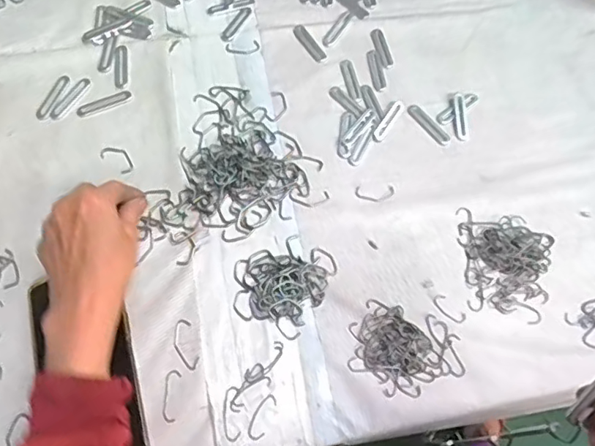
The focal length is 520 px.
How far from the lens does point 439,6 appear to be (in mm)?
653

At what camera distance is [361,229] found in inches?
20.16

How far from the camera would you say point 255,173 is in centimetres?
52.5

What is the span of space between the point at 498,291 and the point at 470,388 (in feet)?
0.32

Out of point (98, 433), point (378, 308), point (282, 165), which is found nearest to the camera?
point (98, 433)

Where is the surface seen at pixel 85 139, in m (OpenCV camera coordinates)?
(-0.221, -0.087, 0.541)

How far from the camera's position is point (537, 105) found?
609 mm

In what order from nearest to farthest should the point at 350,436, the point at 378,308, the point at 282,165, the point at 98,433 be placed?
the point at 98,433 → the point at 350,436 → the point at 378,308 → the point at 282,165

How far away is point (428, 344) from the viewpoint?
1.537 ft

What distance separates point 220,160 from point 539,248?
12.83 inches

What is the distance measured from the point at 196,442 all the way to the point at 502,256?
1.067 feet

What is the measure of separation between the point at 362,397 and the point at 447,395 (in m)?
0.07

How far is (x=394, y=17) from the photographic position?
63.8 cm

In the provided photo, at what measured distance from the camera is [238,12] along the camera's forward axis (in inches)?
24.73

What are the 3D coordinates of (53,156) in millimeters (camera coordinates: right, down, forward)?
(-249, -68, 530)

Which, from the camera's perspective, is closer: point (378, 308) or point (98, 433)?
point (98, 433)

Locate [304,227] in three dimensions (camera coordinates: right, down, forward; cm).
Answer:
(0.7, 0.5, 51.0)

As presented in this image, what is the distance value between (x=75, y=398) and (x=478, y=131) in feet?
1.55

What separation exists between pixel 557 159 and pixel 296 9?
34.7cm

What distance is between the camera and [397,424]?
0.44 meters

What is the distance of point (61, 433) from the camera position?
0.31 m

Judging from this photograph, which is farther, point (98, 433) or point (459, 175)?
point (459, 175)

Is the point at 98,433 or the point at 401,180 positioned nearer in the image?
the point at 98,433
